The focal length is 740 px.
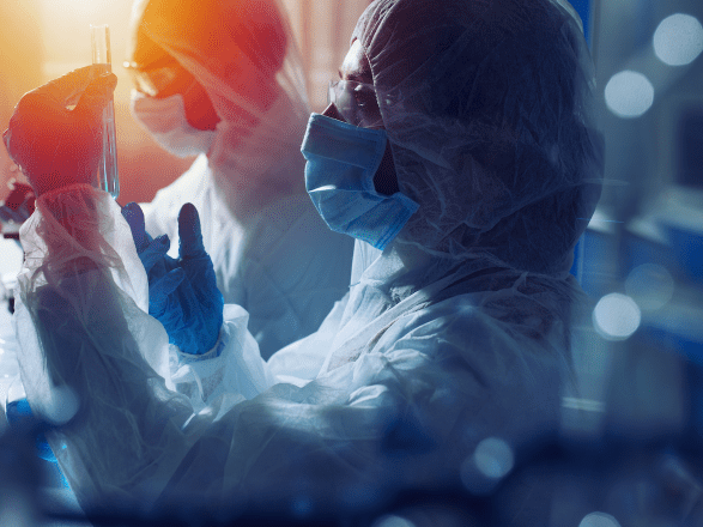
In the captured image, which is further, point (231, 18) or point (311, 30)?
point (311, 30)

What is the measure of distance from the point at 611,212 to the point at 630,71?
17.9 inches

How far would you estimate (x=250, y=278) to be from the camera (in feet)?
4.87

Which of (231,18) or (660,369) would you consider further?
(660,369)

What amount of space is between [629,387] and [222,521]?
82.7 inches

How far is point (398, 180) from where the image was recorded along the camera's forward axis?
89cm

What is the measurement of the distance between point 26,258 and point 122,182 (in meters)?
1.81

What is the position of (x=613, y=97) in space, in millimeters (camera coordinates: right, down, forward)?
(844, -538, 2425)

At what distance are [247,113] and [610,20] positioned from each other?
52.0 inches

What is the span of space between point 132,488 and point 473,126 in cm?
51

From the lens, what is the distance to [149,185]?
261cm

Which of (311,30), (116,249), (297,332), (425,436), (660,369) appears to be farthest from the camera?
(311,30)

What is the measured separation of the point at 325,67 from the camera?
2.68 metres

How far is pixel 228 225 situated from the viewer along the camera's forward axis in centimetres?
158

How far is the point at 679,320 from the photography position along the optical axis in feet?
7.06

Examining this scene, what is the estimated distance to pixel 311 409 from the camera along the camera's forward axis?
27.8 inches

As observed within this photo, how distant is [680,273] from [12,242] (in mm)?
1805

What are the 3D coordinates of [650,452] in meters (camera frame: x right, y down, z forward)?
(0.15, 0.09, 0.39)

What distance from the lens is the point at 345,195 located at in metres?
0.91

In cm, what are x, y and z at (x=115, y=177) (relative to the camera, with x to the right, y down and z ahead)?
(-30, -11, 92)

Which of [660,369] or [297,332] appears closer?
[297,332]

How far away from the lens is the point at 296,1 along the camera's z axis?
2583mm

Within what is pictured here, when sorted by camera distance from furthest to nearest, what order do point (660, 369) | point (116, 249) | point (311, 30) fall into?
1. point (311, 30)
2. point (660, 369)
3. point (116, 249)
